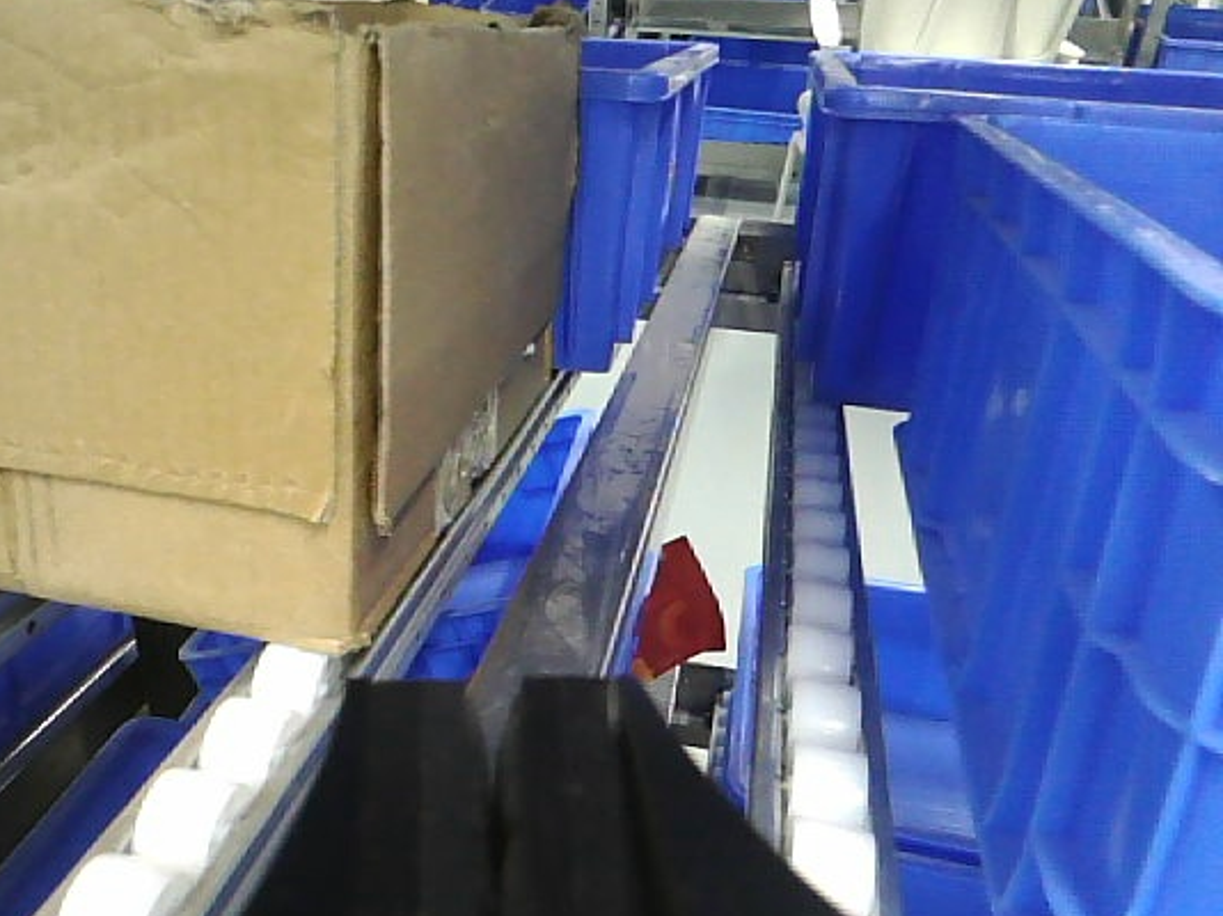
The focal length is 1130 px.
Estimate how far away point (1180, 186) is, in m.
0.510
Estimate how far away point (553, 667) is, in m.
0.352
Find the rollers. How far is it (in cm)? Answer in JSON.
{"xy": [195, 798], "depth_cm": 31.4}
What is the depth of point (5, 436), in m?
0.362
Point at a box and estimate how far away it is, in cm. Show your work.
Pixel: (101, 285)
Edge pixels: (141, 613), (171, 0)
Span in the image = sqrt((171 - 141)**2 + (613 - 0)**2) = 614 px
Actual span ~ 19.5 cm
Depth = focal length * actual span / span in the image = 1130 * 19.5 / 614 = 35.9 cm
